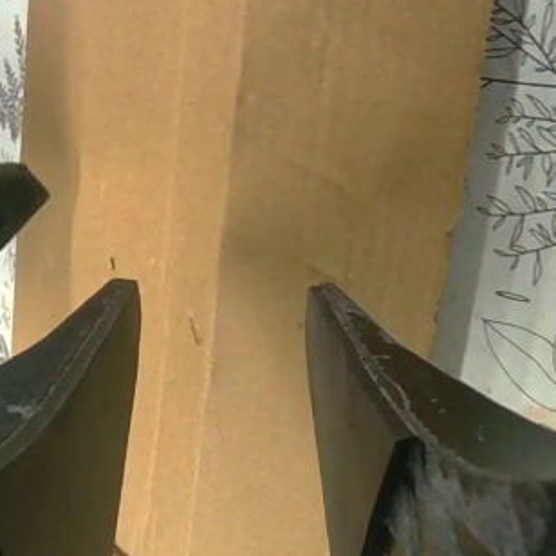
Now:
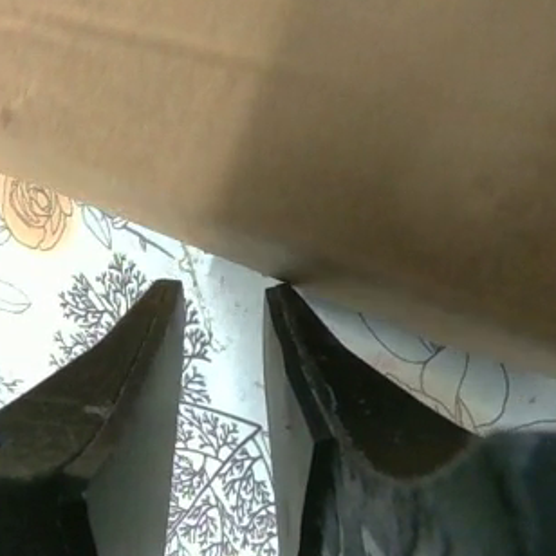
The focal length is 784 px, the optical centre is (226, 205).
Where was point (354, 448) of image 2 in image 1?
on the gripper
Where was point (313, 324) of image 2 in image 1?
on the gripper
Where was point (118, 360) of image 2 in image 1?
on the gripper
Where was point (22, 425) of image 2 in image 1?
on the gripper
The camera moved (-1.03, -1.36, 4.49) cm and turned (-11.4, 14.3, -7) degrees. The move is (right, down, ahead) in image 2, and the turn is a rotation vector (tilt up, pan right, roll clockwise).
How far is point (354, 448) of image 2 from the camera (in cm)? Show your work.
Same point in image 1: it moves with the camera, so can't triangulate
Depth ≈ 7.2 cm
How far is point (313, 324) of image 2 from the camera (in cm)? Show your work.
Same point in image 1: it moves with the camera, so can't triangulate
Depth ≈ 11.9 cm
